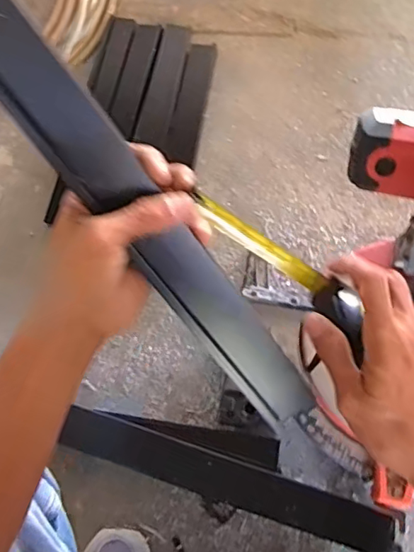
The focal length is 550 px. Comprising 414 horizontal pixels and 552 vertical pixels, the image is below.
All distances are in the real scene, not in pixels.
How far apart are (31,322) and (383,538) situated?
0.499 metres

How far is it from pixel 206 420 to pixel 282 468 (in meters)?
0.116

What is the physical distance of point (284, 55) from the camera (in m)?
0.886

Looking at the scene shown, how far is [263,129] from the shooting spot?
86.0 centimetres

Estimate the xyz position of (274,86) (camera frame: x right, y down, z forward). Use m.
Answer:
(0.111, -0.310, 0.877)

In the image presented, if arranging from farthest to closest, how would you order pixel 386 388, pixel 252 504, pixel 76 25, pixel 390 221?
pixel 76 25 → pixel 390 221 → pixel 252 504 → pixel 386 388

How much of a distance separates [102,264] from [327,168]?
0.568 m

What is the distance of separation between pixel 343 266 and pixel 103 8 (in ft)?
2.461

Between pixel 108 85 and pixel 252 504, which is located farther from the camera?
pixel 108 85

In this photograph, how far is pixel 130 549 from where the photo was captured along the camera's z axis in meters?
0.674

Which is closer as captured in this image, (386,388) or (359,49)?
(386,388)

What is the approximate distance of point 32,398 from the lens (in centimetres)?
36.9

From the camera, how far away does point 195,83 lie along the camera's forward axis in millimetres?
880

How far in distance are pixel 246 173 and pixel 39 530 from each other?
1.847 ft

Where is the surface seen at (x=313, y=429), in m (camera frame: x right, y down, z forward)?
(0.132, 0.189, 0.688)

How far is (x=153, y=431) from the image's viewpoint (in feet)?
2.439

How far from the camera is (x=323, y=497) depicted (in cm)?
68.2

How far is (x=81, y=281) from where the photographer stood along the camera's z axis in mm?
352

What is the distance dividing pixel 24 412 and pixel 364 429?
221mm

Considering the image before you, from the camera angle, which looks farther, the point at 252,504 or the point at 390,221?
the point at 390,221

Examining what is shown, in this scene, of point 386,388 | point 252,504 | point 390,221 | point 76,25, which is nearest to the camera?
point 386,388

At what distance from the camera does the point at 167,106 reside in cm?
86.7

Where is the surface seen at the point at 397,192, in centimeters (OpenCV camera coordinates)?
(21.9, -9.7, 62.0)
